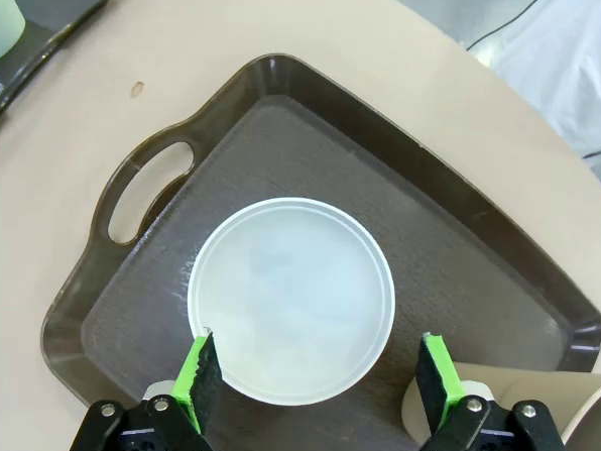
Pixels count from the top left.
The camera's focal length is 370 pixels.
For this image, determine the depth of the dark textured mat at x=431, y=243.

26.0 cm

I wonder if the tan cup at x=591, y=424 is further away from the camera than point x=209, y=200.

no

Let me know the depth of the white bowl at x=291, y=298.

22.6 cm

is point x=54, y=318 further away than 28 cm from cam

no

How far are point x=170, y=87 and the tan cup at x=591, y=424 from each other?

36.3 cm

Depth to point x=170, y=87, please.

26.9 cm

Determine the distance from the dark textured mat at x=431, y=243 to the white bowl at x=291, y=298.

11.3 cm

